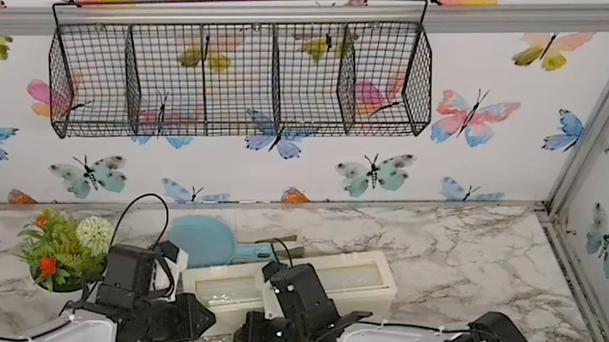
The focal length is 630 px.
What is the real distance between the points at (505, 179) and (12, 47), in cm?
93.7
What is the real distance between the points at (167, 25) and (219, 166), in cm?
33.2
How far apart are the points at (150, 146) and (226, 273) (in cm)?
30.2
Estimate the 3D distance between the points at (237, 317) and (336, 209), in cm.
38.0
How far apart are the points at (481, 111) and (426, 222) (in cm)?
22.6
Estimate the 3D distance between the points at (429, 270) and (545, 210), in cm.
31.2
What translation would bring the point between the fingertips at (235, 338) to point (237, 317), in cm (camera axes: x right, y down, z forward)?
0.2, -3.7, -3.8
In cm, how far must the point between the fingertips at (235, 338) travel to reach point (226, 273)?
10.7
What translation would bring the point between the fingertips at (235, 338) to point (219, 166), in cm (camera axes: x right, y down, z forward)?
-2.8, -31.0, 19.8
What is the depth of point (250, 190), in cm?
124.3
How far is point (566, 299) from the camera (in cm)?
109.8
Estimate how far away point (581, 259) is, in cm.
120.7
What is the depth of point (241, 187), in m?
1.240
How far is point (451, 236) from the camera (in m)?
1.190
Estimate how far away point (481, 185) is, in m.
1.242
